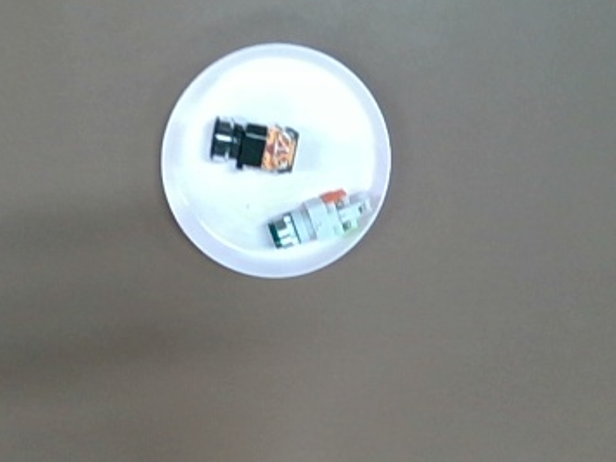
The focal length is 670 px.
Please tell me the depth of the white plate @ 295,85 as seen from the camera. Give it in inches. 20.8
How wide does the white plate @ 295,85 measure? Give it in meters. 0.184
